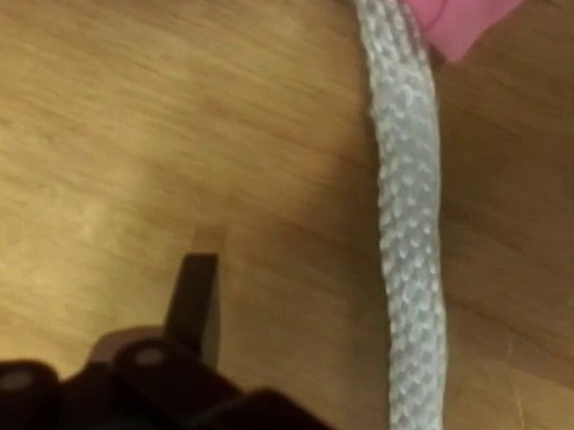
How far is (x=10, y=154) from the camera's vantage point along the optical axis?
6.82 inches

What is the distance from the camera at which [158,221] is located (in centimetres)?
17.9

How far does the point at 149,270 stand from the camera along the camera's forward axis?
18.2cm

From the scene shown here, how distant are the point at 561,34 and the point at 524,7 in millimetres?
11

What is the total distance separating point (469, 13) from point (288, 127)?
0.048 meters

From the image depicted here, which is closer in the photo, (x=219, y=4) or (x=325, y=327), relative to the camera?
(x=219, y=4)

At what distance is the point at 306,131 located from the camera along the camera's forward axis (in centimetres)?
17.3

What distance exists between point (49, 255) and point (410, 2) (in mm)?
102

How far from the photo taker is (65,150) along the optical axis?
6.82 inches

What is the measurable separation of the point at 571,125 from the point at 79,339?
5.09 inches

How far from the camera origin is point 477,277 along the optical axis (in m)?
0.184

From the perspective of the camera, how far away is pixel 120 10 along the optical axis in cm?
16.5

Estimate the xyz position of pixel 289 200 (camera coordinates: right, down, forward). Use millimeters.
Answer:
(0, -4, 178)

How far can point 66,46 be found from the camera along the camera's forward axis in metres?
0.167

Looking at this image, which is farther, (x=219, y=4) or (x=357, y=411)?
(x=357, y=411)

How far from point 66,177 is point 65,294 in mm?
29

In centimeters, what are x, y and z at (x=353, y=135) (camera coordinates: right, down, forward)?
(1.5, -1.9, 17.4)

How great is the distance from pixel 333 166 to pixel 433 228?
2.8cm

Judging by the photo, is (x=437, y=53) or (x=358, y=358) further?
(x=358, y=358)

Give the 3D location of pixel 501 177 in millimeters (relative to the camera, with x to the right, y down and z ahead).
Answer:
(51, -9, 177)

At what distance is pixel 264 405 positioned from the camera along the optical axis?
0.317 ft
